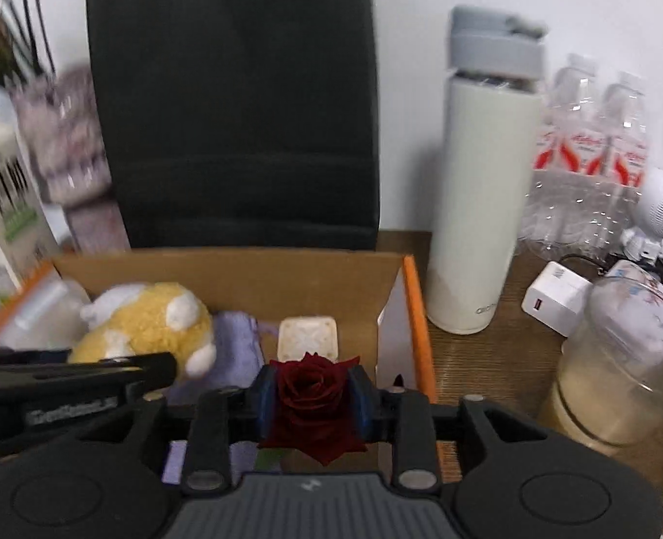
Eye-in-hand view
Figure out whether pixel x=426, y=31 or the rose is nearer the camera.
For the rose versus pixel x=426, y=31, closer to the camera is the rose.
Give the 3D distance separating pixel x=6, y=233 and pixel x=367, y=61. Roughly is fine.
A string stretched from pixel x=6, y=233 to pixel x=367, y=61 would measure 0.34 m.
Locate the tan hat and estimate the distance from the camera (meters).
I can't find the tan hat in this picture.
